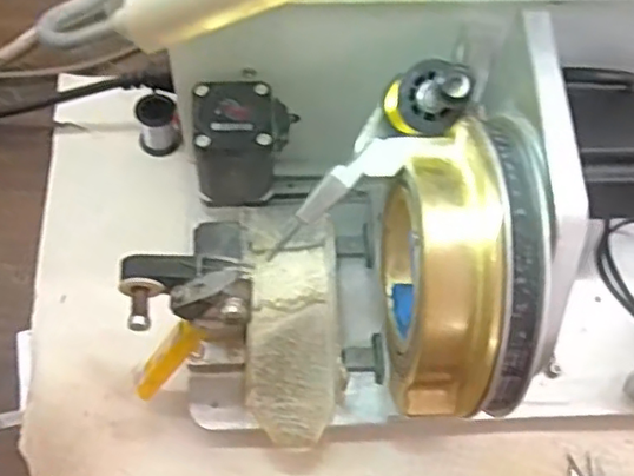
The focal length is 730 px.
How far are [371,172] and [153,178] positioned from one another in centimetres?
24.2

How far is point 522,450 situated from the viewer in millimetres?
425

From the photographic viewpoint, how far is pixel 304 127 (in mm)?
454

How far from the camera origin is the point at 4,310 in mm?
453

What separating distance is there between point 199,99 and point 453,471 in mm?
254

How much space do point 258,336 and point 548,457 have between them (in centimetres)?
18.5

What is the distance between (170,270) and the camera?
1.085 feet

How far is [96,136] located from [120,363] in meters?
0.169

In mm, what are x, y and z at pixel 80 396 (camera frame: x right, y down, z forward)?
(-140, 94, 420)

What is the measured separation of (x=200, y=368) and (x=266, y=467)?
70 millimetres

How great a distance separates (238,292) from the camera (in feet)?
1.027

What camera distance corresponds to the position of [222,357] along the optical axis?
1.350ft

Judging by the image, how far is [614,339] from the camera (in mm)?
444

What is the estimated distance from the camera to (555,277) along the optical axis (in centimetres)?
26.1

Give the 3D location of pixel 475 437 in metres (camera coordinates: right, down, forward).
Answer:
(0.094, 0.120, 0.428)

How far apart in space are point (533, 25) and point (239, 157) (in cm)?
16.1

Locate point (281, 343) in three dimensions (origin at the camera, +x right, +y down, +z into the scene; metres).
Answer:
(-0.022, 0.063, 0.428)

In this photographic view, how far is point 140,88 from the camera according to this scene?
1.622 ft
